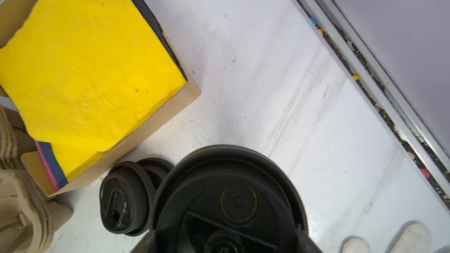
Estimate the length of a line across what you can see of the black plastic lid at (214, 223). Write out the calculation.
Real size: about 8.2 cm
Edge pixels: (151, 223), (306, 223)
Size in pixels = 306 - 151 = 155 px
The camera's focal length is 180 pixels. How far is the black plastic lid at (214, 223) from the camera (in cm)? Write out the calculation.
Distance from the camera = focal length * real size / size in pixels = 180 * 8.2 / 155 = 9.5 cm
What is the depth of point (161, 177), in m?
0.23
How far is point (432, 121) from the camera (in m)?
0.23
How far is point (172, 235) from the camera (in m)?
0.09
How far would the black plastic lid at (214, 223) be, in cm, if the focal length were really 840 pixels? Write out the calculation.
Distance from the camera = focal length * real size / size in pixels = 840 * 8.2 / 155 = 44.4 cm
